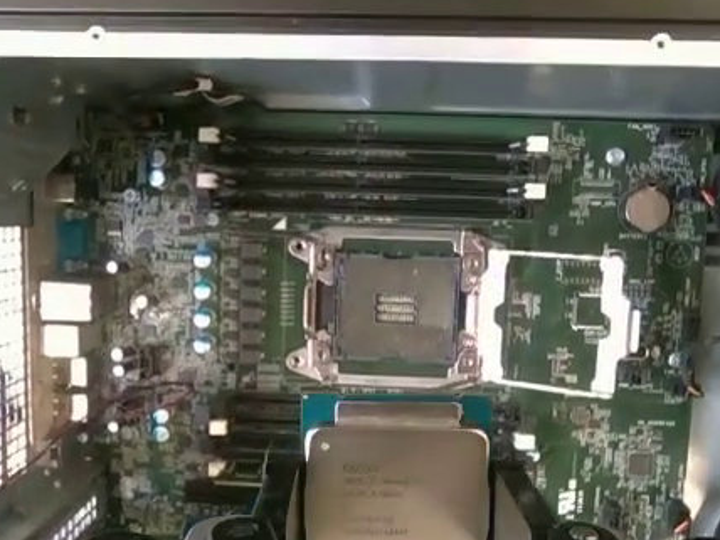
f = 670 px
depth reading for the cpu ... 15.5 cm
the spot at pixel 697,19 or the brownish pin field farther away ... The brownish pin field
